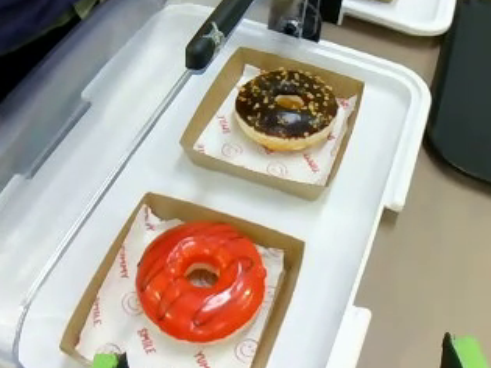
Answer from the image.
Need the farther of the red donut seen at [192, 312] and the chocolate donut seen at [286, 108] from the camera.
It's the chocolate donut.
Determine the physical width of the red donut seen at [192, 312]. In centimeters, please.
8.8 cm
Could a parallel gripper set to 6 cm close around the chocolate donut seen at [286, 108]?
No
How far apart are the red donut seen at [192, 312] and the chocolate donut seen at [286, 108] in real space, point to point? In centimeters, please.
Just about 20.8 cm.
